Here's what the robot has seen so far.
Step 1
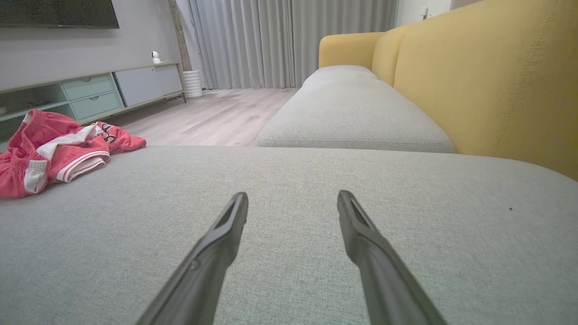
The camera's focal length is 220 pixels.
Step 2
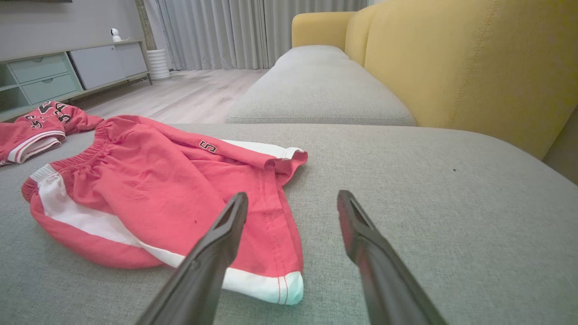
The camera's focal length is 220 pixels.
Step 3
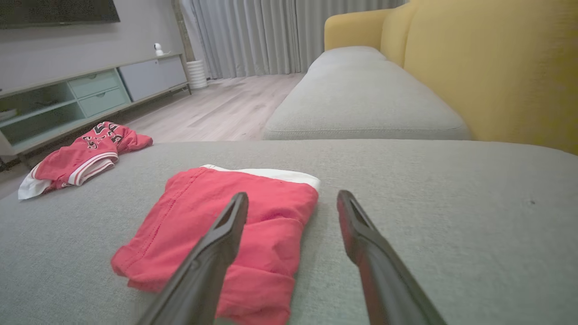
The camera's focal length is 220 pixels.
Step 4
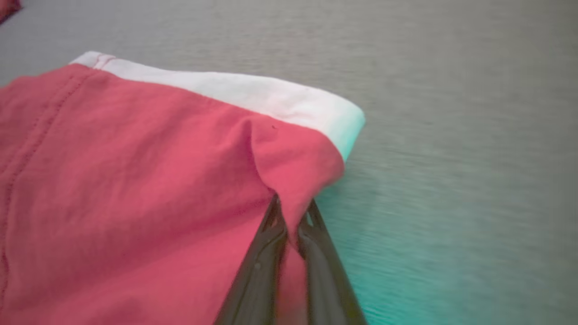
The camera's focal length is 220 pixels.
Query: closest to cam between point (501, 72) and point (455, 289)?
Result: Point (455, 289)
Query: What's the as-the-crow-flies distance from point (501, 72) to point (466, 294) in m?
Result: 0.12 meters
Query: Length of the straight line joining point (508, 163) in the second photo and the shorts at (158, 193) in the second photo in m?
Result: 0.46 meters
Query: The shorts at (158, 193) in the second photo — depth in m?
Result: 0.23 meters
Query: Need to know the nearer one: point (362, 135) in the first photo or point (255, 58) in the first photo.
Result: Point (362, 135) in the first photo
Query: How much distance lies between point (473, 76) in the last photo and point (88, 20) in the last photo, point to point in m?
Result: 0.36 meters
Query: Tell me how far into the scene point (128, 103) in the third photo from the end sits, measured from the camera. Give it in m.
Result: 2.08 meters
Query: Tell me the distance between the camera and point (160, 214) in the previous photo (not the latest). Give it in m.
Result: 0.22 meters
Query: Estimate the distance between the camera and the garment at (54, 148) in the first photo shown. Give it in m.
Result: 0.38 meters
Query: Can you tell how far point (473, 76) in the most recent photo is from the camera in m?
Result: 0.12 meters
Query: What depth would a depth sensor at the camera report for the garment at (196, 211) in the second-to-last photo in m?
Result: 0.22 meters
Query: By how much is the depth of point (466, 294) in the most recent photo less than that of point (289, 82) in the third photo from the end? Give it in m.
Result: 0.71 meters
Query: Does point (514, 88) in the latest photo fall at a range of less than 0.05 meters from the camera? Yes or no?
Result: No
